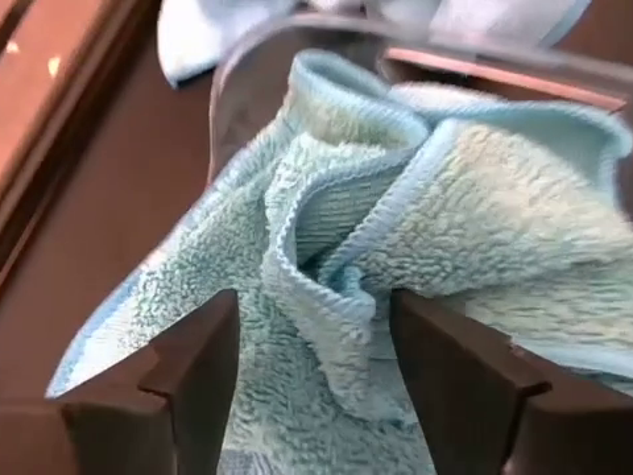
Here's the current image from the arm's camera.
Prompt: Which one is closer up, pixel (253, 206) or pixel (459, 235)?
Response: pixel (459, 235)

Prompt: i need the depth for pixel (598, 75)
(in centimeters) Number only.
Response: 22.9

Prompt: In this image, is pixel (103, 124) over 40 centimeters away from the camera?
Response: No.

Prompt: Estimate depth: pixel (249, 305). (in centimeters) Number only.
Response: 12.3

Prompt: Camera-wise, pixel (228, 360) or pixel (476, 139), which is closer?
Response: pixel (228, 360)

